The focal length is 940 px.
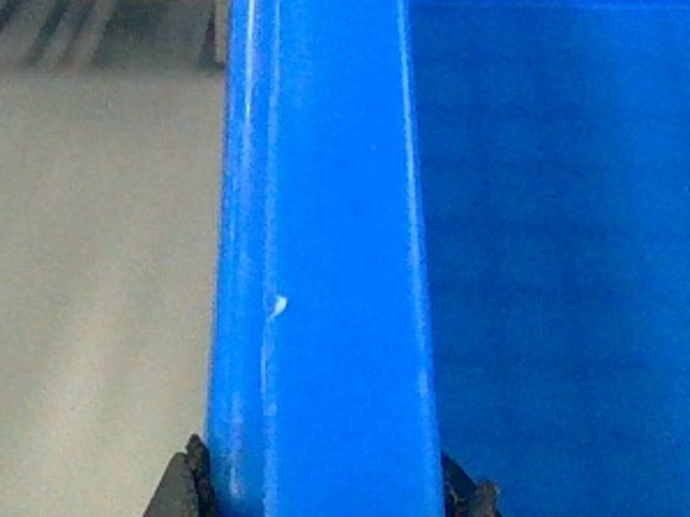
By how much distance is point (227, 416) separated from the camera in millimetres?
92

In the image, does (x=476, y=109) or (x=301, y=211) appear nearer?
(x=301, y=211)

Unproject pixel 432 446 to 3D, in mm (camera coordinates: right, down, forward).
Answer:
(7, 16, 82)

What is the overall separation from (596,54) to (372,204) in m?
0.231

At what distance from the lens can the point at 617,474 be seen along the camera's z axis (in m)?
0.245

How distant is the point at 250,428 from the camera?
0.089m

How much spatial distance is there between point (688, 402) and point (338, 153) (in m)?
0.191

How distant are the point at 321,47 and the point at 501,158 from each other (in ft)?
0.621

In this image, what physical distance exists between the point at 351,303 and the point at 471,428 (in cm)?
16.6

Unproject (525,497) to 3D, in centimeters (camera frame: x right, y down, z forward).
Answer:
(4.4, 6.0, 23.8)

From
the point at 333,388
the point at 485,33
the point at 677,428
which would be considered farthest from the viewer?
the point at 485,33

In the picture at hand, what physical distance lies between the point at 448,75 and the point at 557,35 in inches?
1.52

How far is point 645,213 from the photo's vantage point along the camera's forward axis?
11.11 inches

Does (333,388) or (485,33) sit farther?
(485,33)

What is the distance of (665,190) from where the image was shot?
286mm

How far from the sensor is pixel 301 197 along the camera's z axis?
0.305ft

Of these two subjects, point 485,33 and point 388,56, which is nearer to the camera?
point 388,56

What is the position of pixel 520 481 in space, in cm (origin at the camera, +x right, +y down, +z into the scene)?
(4.3, 5.6, 24.0)

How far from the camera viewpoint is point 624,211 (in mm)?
281

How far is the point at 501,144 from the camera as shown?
0.939ft

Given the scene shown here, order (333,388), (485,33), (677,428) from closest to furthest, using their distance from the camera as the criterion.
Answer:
(333,388) < (677,428) < (485,33)

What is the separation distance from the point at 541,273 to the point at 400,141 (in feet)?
0.593

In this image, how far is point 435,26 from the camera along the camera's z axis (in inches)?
11.86
